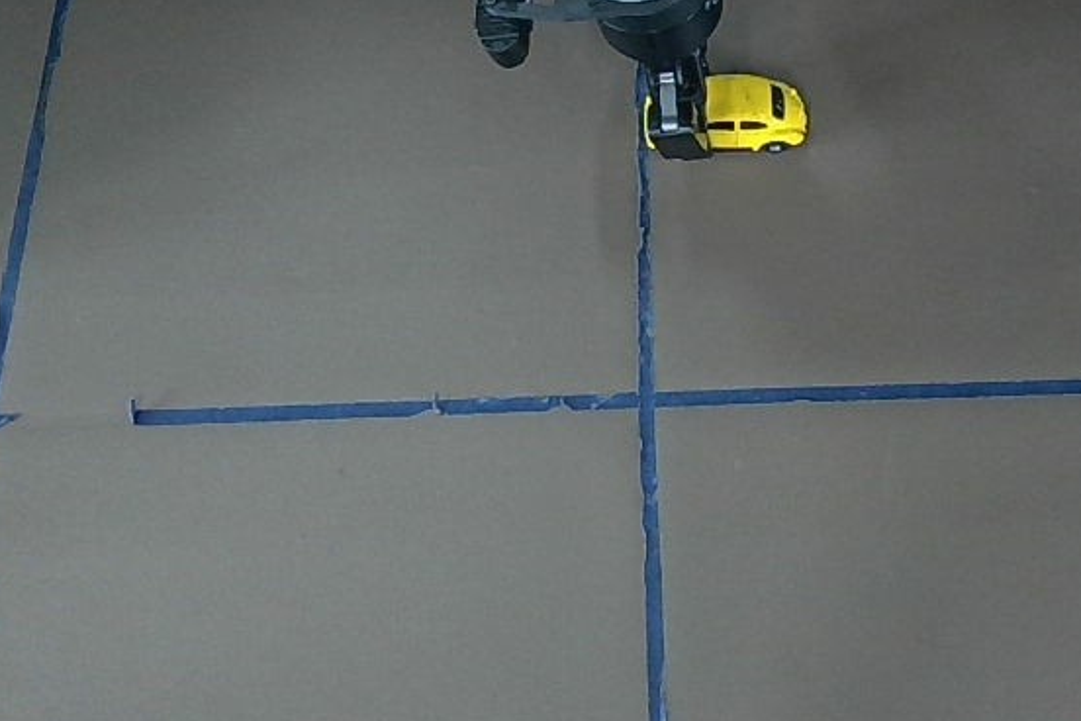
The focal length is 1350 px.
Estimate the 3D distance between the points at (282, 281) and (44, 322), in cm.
14.7
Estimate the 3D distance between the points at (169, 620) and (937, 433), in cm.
46.1
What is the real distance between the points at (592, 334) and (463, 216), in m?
0.119
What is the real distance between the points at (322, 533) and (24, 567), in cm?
17.0
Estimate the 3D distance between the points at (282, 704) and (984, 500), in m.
0.420
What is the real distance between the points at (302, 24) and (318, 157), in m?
0.105
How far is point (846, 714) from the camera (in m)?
0.760
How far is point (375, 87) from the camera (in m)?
0.915
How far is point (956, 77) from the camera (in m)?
0.936
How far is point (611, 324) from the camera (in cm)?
85.4
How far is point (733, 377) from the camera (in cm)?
84.1
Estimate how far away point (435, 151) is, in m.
0.891
